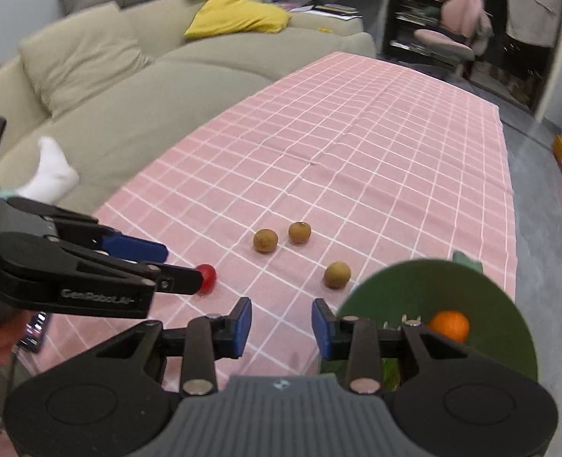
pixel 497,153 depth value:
48.4 cm
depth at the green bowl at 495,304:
19.8 cm
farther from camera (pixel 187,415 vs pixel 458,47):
Pixel 458,47
